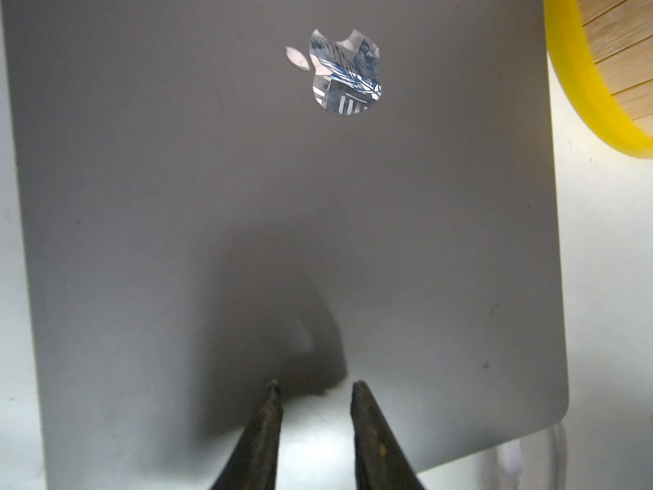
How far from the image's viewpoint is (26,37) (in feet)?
0.248

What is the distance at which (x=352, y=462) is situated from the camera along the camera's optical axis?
109mm

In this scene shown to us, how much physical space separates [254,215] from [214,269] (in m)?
0.022

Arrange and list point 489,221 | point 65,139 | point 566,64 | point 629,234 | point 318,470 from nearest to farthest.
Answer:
point 65,139
point 318,470
point 489,221
point 566,64
point 629,234

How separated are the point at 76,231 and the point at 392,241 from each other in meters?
0.108

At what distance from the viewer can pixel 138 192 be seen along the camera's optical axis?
8.5cm

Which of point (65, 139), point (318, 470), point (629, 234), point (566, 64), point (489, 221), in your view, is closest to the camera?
point (65, 139)

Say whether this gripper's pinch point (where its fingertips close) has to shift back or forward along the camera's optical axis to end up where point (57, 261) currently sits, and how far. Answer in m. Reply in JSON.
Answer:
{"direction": "back", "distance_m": 0.017}

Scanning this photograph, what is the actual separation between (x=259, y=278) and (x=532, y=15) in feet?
0.556

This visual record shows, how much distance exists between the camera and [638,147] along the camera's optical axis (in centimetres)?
16.5

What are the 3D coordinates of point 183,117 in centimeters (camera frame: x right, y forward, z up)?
(-4.8, 8.9, 4.0)

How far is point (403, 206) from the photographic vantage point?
0.114 metres

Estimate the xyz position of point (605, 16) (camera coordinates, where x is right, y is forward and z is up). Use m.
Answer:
(0.130, 0.134, 0.101)

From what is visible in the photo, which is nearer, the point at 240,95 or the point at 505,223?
the point at 240,95

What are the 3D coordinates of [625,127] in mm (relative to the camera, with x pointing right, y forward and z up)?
(162, 156, 60)

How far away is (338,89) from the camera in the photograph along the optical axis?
0.343 ft

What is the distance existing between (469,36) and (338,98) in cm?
6.9

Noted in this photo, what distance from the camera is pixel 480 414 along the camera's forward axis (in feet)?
0.420

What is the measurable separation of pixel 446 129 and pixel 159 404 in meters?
0.146

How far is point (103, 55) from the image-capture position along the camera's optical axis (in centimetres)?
8.1

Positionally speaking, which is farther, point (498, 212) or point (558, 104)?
point (558, 104)

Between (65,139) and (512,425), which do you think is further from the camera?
(512,425)

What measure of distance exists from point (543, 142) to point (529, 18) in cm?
5.5

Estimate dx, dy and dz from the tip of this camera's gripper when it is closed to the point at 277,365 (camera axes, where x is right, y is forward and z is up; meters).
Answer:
(-0.013, 0.004, 0.008)

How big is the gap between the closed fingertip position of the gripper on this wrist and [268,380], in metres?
0.017

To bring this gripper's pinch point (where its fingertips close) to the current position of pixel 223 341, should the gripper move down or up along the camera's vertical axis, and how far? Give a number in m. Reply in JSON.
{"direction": "up", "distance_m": 0.017}

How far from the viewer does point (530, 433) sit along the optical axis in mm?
137
